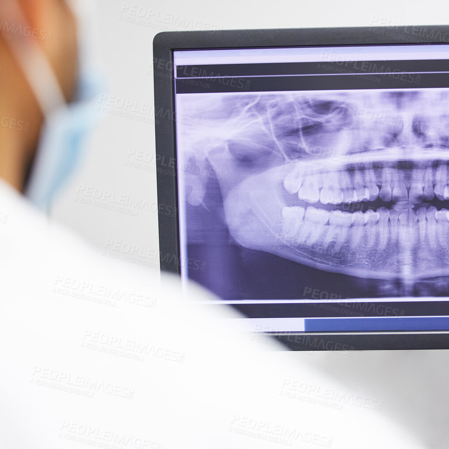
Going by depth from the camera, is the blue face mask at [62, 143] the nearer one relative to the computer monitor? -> Nope.
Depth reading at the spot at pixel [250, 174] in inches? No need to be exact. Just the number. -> 22
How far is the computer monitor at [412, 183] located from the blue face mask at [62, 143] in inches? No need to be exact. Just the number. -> 15
